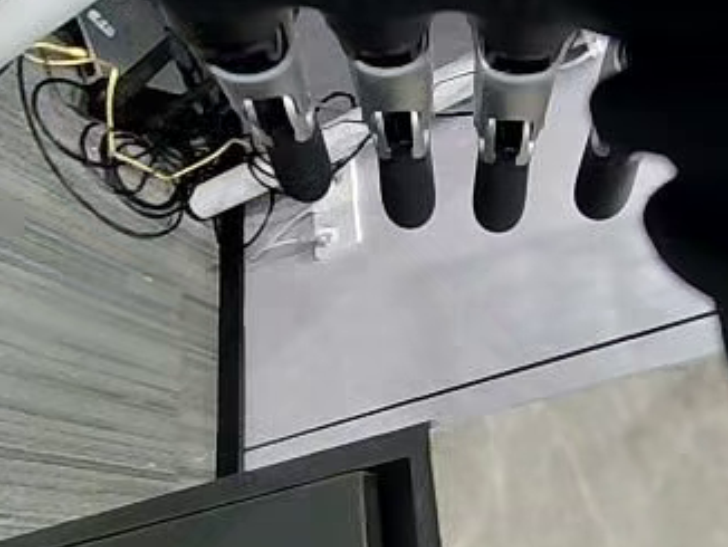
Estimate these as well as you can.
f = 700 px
**please estimate depth for the point at (378, 423)
Answer in metres. Roughly is fine. Just the number.**
0.91

**I'd like the distance from the camera to the point at (197, 273). Answer in metres. Roughly is fine. Just the number.**
1.15

**Looking at this photo, what's the depth of the point at (659, 327) (metres)? Roughly is fine. Just the number.**
0.76

**How far back from the lens is the point at (528, 18) (metres)? Roughly is fine. Just the number.**
0.07

